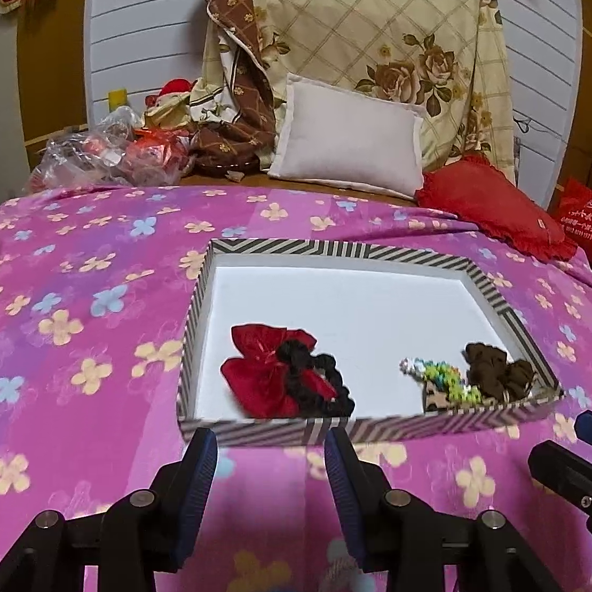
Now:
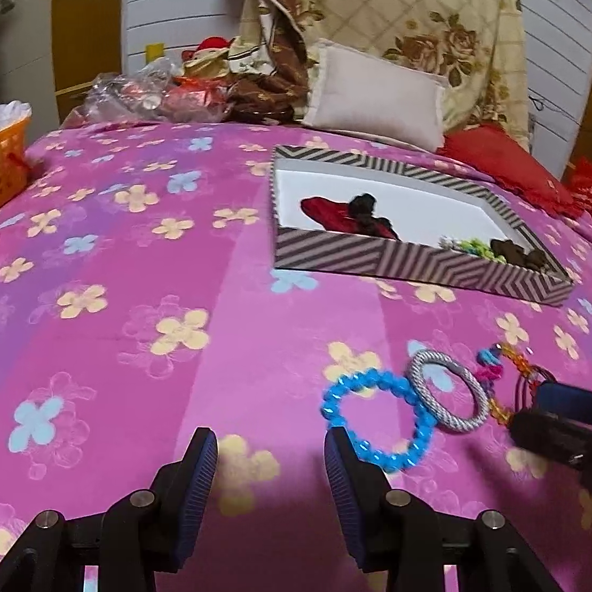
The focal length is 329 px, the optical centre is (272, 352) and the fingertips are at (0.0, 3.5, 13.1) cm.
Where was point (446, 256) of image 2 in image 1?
[394, 422]
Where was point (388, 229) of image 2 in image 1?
[330, 376]
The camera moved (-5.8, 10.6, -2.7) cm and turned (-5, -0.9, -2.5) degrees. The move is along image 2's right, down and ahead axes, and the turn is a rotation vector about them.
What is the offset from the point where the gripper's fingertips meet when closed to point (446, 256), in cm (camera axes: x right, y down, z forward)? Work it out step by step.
Match in image 1: (394, 422)
Lens distortion: too large to triangulate
Depth by eye ≈ 22.5 cm
Right of the camera ≈ 13.7 cm
Down from the camera ≈ -7.5 cm
From the fingertips = (right, down, depth) − fingertips = (13.7, -7.5, 22.5) − (0.0, 3.5, 13.1) = (13.7, -11.0, 9.4) cm
Between the fingers? no
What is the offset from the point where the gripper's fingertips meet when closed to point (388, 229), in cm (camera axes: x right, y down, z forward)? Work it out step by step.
Match in image 1: (330, 376)
Lens distortion: too large to triangulate
Depth by eye ≈ 27.1 cm
Right of the camera ≈ 10.6 cm
Down from the camera ≈ -11.2 cm
From the fingertips = (right, down, depth) − fingertips = (10.6, -11.2, 27.1) − (0.0, 3.5, 13.1) = (10.6, -14.7, 14.0) cm
Between the fingers? no
